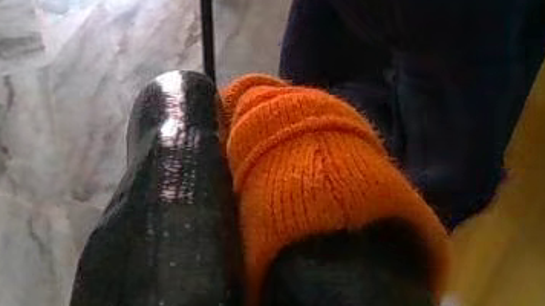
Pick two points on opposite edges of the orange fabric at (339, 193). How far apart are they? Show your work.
Physical size ≈ 1.7 cm
Edges: (240, 204), (410, 186)
Size in the image = √((410 - 240)² + (204 - 186)²) = 171 px
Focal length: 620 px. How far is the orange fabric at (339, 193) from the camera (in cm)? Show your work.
Depth = focal length × physical size / size in the image = 620 × 1.7 / 171 = 6.2 cm
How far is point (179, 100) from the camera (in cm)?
7.5
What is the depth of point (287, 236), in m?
0.059
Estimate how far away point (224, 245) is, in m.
0.057
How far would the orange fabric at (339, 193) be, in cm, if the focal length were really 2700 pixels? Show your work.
Depth = focal length × physical size / size in the image = 2700 × 1.7 / 171 = 26.8 cm
